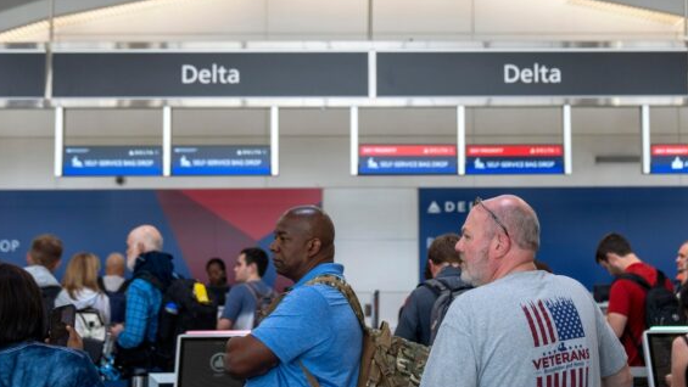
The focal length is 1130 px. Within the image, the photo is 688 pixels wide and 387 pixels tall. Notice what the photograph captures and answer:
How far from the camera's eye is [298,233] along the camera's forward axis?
313cm

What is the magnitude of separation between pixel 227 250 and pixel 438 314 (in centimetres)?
741

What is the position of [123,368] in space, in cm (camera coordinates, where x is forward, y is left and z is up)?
(625, 121, -96)

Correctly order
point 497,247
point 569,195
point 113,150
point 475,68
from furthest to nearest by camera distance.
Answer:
point 569,195 > point 113,150 > point 475,68 > point 497,247

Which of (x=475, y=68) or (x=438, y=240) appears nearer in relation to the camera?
(x=438, y=240)

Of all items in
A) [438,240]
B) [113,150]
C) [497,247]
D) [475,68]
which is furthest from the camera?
[113,150]

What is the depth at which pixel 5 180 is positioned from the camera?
11799 mm

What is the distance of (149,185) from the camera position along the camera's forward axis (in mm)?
11723

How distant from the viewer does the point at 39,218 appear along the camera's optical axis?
1177 centimetres

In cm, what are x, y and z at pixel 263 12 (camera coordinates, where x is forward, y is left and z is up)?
(1166, 82, 185)

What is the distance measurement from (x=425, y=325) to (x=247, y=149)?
4.34 m

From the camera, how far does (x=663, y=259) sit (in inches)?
456

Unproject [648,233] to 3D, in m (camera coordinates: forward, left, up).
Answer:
(11.59, -3.14, -0.41)

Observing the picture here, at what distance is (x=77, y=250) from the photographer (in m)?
11.7

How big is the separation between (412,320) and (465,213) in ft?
22.9

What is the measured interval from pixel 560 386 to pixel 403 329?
221 cm

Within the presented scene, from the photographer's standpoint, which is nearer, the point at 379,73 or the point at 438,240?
the point at 438,240

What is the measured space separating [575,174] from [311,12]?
10.5ft

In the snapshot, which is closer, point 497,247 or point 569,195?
point 497,247

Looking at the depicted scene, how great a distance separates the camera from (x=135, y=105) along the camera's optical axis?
725cm

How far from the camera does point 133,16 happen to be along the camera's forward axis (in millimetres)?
11636

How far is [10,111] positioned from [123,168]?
11.1ft

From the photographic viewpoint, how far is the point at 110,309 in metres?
6.96
